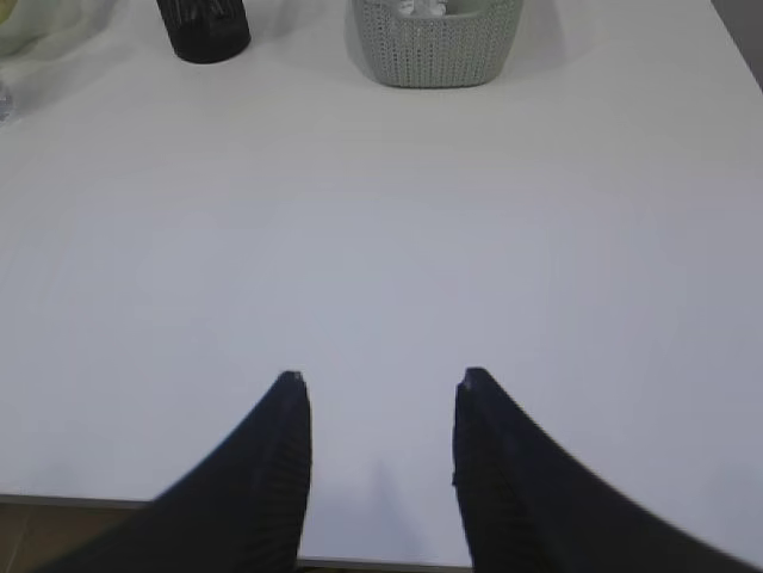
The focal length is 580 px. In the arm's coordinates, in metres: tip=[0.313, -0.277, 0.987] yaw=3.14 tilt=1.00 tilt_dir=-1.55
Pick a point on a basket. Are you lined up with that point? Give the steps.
Basket: at (435, 48)
Spot straight below the gripper: (388, 545)
Error right in the image: about 0.050 m
Error up in the image: about 0.380 m
Image right, in the arm's axes = (cos(yaw), sin(yaw)) = (cos(3.14), sin(3.14)) = (-1.000, 0.002)
Image up, in the arm's axes = (-sin(yaw), cos(yaw)) = (-0.002, -1.000)
Move = error right * image right + error up * image up = 0.050 * (-1.000, 0.002) + 0.380 * (-0.002, -1.000) = (-0.051, -0.380) m
Target = tip + move = (0.313, -0.277) + (-0.051, -0.380) = (0.262, -0.657) m
Distance to move = sqrt((-0.051)^2 + (-0.380)^2) = 0.383 m
Lined up (within 0.02 m)? 0.383 >= 0.02, so no
